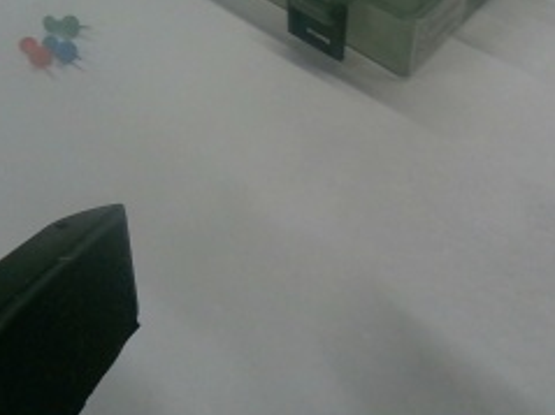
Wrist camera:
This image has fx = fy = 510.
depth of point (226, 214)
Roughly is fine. Its depth is about 17 cm.
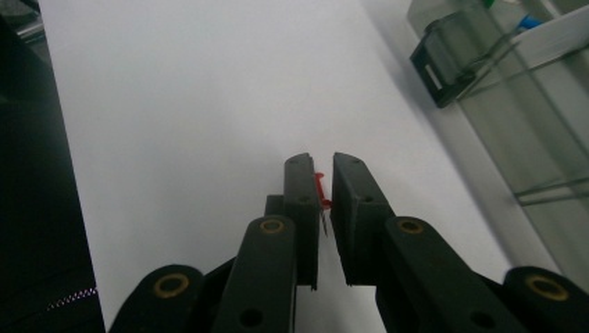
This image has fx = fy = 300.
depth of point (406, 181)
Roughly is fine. Its depth is about 13 cm.
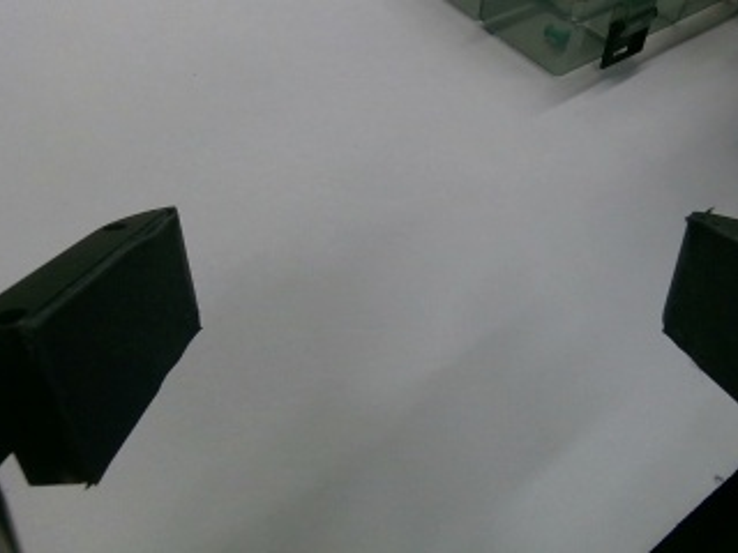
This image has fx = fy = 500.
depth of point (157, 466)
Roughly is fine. Its depth is about 15 cm.
